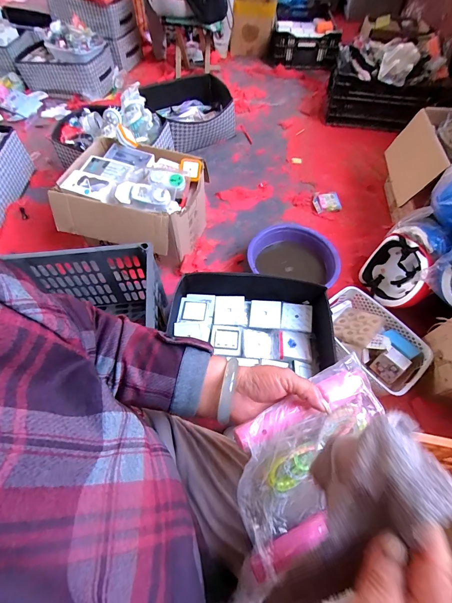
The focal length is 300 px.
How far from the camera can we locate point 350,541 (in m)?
0.207

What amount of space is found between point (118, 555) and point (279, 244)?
0.951 meters

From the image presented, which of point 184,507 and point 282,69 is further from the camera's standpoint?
point 282,69

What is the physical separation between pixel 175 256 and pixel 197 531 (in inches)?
31.69

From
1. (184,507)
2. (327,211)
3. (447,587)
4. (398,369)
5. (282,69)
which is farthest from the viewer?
(282,69)

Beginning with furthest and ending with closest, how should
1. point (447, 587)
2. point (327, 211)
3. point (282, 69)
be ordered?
point (282, 69) > point (327, 211) > point (447, 587)

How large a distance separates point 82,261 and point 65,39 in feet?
5.653

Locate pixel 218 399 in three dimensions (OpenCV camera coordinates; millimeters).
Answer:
(-9, 110, 332)

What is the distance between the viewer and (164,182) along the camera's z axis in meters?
0.864

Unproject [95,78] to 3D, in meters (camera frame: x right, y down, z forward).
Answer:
(-0.762, -1.300, 1.720)

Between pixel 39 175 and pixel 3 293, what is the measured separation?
1.439m

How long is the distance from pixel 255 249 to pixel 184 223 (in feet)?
0.846

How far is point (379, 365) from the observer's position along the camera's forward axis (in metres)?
0.805

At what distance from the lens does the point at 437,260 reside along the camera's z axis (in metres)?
0.796

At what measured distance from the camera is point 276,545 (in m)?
0.301

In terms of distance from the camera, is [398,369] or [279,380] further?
[398,369]

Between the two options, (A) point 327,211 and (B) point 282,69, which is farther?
(B) point 282,69

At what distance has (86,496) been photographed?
183mm

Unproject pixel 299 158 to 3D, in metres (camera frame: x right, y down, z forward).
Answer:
(0.353, -0.686, 1.413)

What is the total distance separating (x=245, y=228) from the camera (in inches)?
45.16

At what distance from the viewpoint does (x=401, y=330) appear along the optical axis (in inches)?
33.70

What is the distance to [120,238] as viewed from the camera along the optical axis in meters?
0.909

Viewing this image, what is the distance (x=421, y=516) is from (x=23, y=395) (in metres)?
0.253
